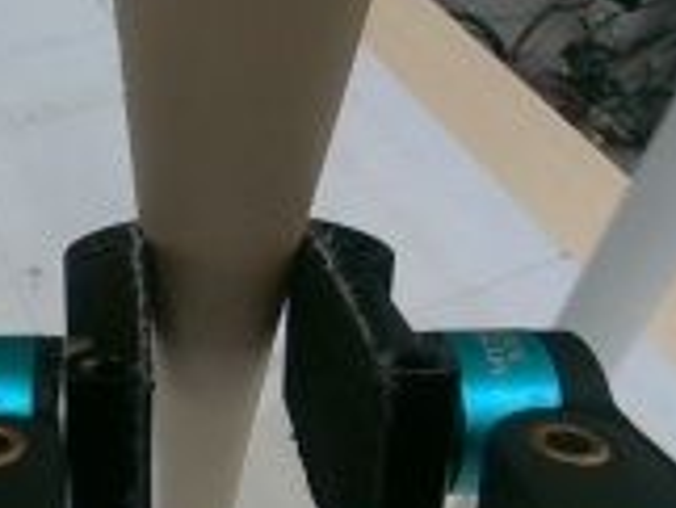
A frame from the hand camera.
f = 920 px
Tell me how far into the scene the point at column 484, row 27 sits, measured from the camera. around 1.749 m
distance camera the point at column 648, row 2 around 1.685 m
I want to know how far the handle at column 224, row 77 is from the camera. around 0.071 m
